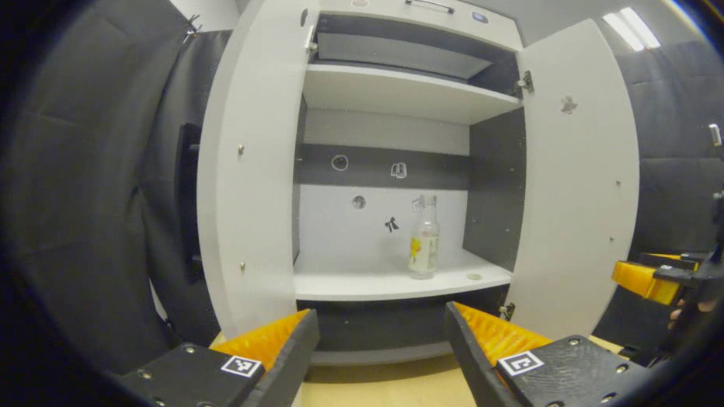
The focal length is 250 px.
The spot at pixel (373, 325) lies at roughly 24.3 inches from the camera.
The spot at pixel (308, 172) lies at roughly 26.6 inches from the camera.
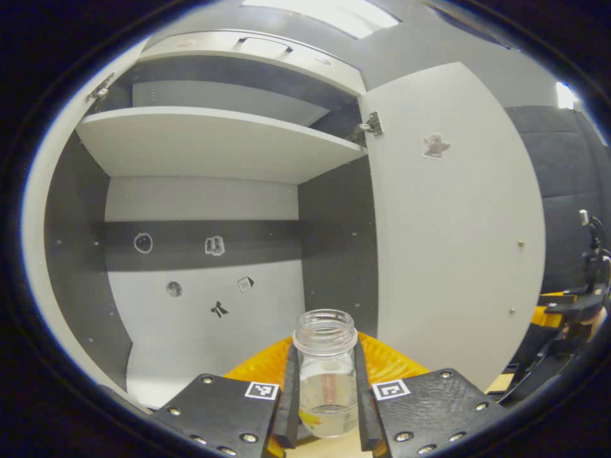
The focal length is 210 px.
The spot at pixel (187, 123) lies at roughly 8.0 inches from the camera.
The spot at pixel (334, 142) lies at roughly 12.1 inches from the camera.
